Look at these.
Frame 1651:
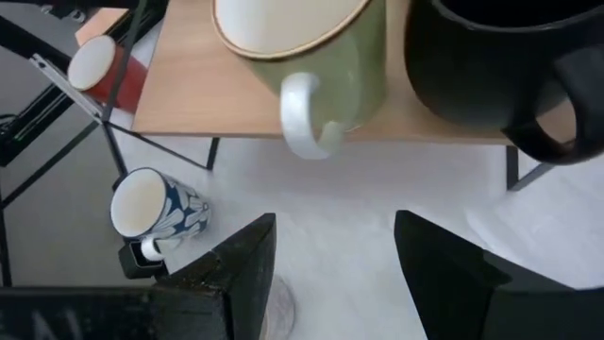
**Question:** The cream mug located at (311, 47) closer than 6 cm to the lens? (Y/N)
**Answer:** N

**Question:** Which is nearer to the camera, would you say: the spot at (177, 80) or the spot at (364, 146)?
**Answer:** the spot at (177, 80)

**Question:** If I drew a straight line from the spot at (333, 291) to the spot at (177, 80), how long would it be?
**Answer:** 29.5 cm

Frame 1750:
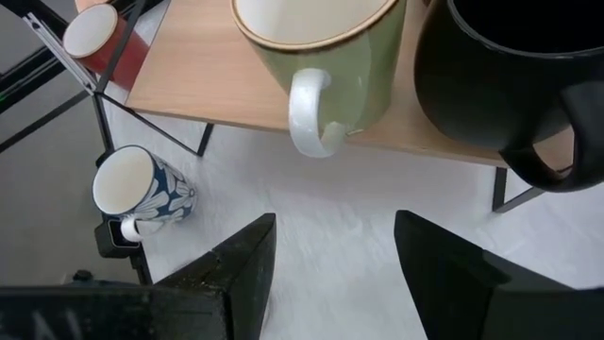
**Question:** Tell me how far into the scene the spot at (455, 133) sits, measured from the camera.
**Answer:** 19.3 cm

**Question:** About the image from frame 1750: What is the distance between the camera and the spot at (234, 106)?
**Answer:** 28.0 cm

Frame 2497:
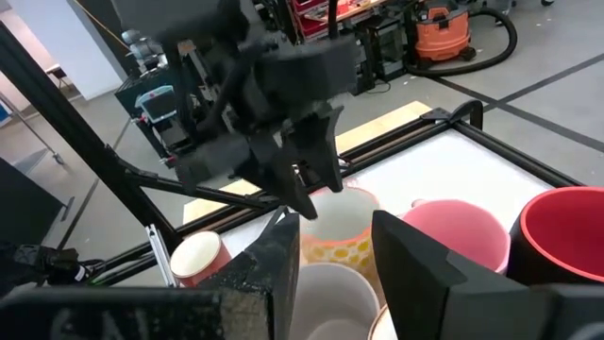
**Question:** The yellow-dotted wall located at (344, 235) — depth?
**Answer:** 29.1 cm

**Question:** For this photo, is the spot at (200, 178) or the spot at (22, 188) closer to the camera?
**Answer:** the spot at (200, 178)

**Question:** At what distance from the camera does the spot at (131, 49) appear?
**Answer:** 218.9 cm

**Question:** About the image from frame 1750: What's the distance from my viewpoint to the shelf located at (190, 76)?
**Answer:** 30.8 cm

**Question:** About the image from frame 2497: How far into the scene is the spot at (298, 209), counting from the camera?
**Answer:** 24.7 cm

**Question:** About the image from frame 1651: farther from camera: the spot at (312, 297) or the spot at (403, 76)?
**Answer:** the spot at (312, 297)

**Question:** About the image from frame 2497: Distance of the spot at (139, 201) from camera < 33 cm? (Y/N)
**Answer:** N

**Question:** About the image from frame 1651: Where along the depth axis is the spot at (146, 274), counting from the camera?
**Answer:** 42.6 cm

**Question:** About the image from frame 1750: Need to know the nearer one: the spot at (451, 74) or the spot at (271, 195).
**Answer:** the spot at (451, 74)

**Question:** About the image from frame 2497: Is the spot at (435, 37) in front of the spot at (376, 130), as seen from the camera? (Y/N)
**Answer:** N

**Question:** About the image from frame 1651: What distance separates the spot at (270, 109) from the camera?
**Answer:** 27.3 cm

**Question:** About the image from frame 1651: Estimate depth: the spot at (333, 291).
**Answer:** 36.1 cm

